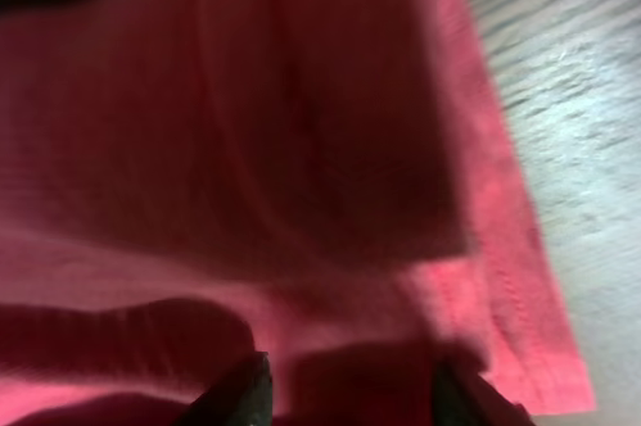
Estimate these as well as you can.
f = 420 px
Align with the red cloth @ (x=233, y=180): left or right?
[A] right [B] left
[B]

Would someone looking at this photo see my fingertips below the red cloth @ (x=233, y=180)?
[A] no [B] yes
[B]

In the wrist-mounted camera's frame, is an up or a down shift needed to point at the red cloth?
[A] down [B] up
[B]

